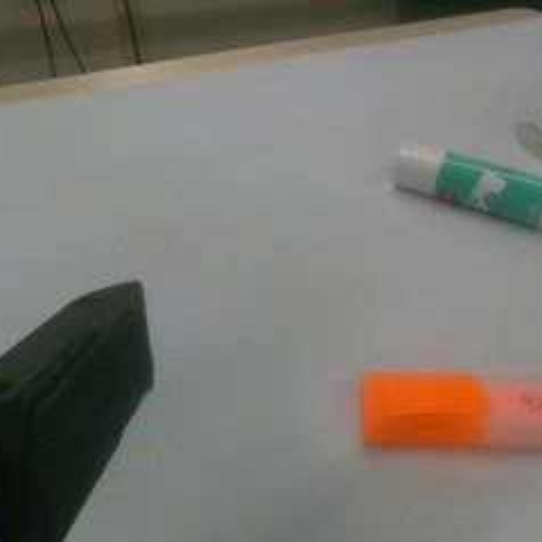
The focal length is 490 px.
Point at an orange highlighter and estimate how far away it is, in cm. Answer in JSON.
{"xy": [425, 409], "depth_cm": 16.2}
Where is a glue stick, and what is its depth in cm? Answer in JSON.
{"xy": [450, 175], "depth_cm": 26.3}
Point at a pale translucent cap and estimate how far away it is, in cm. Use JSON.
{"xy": [418, 159], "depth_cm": 27.0}
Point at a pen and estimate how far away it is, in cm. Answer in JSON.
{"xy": [536, 141], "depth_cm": 32.2}
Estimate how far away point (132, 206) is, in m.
0.265
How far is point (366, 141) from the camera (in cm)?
32.8
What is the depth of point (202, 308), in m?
0.212
